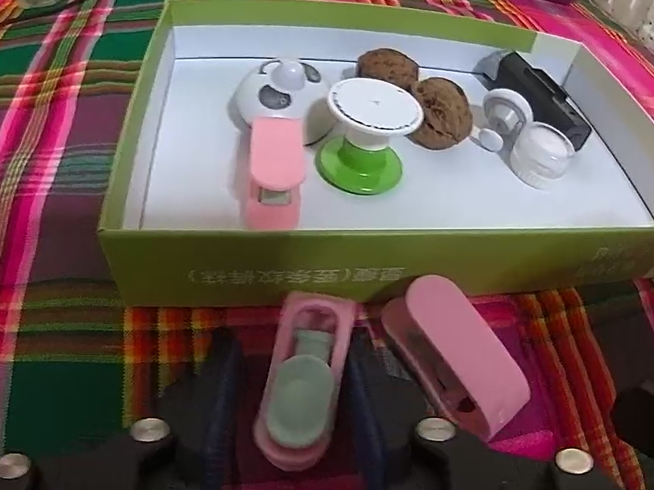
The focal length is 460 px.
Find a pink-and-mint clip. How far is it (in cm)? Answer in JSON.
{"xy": [275, 143], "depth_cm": 14.9}
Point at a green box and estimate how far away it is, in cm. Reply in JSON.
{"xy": [159, 268], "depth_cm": 11.5}
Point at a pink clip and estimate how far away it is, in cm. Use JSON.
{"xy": [471, 378], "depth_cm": 10.5}
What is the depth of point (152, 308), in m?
0.132
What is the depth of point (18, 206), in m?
0.153
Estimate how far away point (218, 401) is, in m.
0.088
